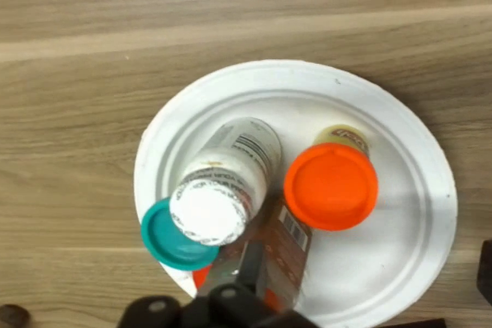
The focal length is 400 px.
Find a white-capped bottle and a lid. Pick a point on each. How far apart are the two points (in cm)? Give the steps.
White-capped bottle: at (218, 196), depth: about 19.3 cm
Lid: at (332, 175), depth: about 21.4 cm
Difference in the image plane: about 5.8 cm
Depth difference = 21.4 - 19.3 = 2.1 cm
Total distance = sqrt(difference in the image plane^2 + depth difference^2) = sqrt(5.8^2 + 2.1^2) = 6.2 cm
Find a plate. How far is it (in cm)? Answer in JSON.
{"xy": [375, 263], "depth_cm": 30.1}
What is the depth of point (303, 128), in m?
0.26
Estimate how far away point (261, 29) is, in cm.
23.4
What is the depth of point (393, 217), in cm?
27.9
